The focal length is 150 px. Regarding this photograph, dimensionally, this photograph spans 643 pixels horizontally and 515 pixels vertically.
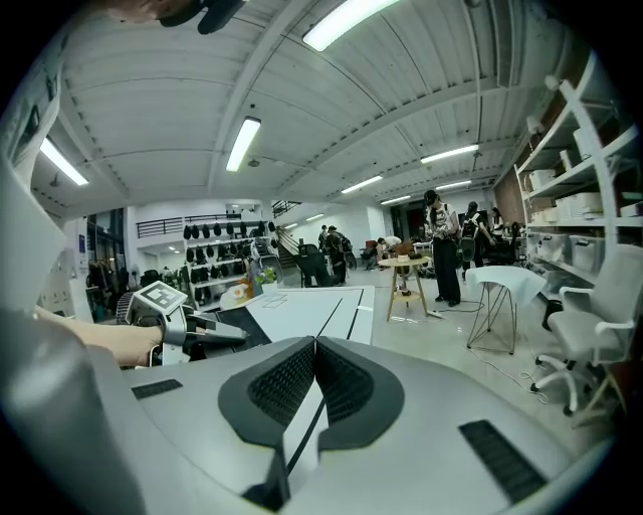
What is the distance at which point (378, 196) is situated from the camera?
5154mm

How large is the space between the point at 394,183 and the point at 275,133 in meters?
4.289

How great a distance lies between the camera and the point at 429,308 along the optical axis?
1.891 metres

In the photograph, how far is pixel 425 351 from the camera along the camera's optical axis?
120.2cm

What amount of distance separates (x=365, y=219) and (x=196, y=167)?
4823mm

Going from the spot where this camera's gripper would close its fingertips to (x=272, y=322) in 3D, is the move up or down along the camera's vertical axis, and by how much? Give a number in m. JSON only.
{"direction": "down", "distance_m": 0.156}

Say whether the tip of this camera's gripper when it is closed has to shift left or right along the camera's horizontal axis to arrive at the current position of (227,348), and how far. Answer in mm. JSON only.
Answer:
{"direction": "left", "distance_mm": 160}

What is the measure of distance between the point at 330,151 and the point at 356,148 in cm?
58.9

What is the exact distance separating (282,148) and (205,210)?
4.890m

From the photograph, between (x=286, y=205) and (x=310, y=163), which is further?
(x=286, y=205)

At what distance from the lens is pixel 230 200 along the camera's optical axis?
359.5cm

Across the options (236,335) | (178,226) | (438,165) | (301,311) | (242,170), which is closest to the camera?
(236,335)

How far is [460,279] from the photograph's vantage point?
2.452m

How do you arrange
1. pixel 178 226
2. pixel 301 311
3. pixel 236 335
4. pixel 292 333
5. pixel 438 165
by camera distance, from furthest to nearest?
1. pixel 178 226
2. pixel 438 165
3. pixel 301 311
4. pixel 292 333
5. pixel 236 335

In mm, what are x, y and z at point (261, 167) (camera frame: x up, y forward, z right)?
(2143, 3006, -1274)

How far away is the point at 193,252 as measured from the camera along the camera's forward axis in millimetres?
2661

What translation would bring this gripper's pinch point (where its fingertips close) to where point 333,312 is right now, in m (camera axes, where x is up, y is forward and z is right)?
(-0.120, 0.407, 0.058)

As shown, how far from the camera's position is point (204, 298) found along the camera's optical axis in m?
2.797

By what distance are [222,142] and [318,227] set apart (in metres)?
4.011

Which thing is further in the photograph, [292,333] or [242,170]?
[242,170]

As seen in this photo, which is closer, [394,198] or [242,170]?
[242,170]

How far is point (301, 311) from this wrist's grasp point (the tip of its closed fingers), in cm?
48.1

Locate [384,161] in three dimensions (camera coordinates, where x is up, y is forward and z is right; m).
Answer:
(2.637, 3.379, 1.723)

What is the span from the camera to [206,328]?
209 mm

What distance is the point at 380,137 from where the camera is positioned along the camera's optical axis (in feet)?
7.966

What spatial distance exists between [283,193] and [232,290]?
3.120 meters

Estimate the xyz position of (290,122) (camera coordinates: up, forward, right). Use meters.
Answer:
(2.195, 1.874, -0.428)
